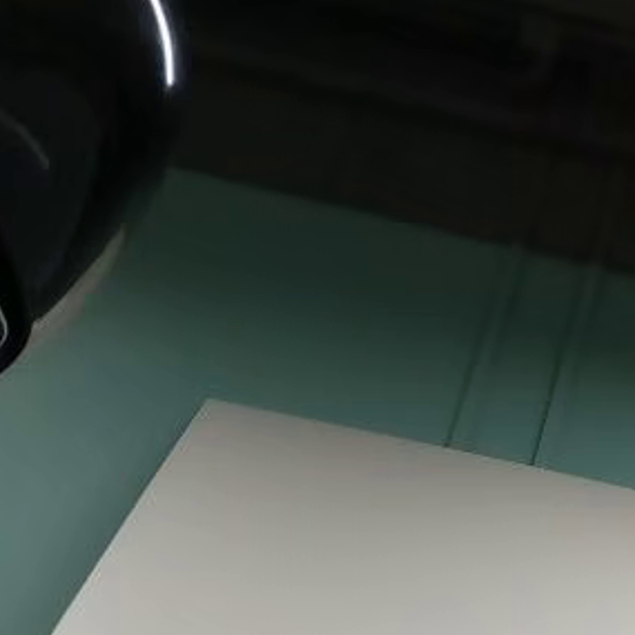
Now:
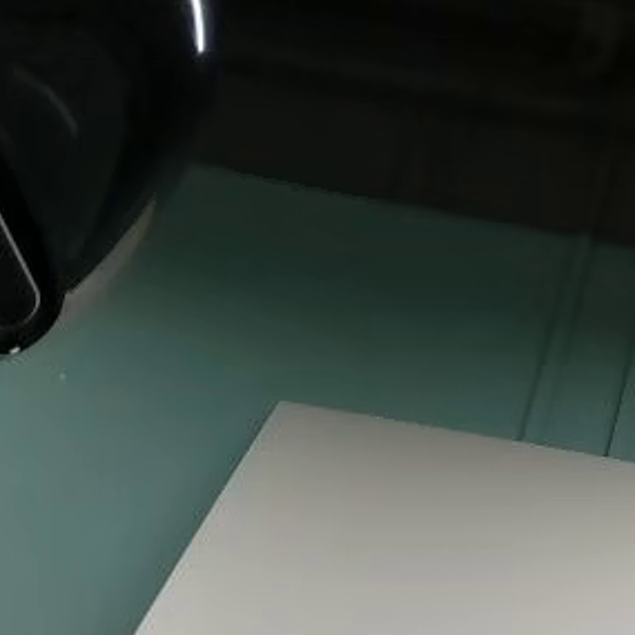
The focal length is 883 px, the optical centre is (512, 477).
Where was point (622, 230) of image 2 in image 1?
[559, 241]
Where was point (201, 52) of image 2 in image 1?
[169, 87]
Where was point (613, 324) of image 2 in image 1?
[547, 333]
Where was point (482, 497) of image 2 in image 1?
[413, 501]
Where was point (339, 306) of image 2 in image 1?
[275, 303]
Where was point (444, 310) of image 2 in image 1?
[380, 312]
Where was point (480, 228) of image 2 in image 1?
[418, 231]
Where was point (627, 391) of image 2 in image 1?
[558, 399]
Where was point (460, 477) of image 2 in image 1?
[391, 480]
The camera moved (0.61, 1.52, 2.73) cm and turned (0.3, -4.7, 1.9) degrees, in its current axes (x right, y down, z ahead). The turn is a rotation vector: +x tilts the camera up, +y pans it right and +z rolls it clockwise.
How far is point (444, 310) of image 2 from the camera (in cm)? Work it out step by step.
Match in image 1: (380, 312)
Lens distortion: small
Without the rotation = (380, 312) rotated by (-0.3, 4.7, -1.9) degrees = (448, 321)
Disparity in y = 321 - 310 = 11 px
Pixels from centre = 321 - 477 = -156 px
Depth = (focal length × move down - pixels from centre × move ahead) / disparity = (883 × 1.52 - (-156) × 2.73) / 11 = (1342.16 - (-425.88)) / 11 = 1768.04 / 11 = 160.7 cm
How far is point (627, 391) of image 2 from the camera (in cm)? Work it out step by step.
Match in image 1: (558, 399)
Lens distortion: small
Without the rotation = (558, 399) rotated by (-0.3, 4.7, -1.9) degrees = (628, 400)
Disparity in y = 400 - 391 = 9 px, too small to triangulate
Depth by eye ≈ 154.4 cm
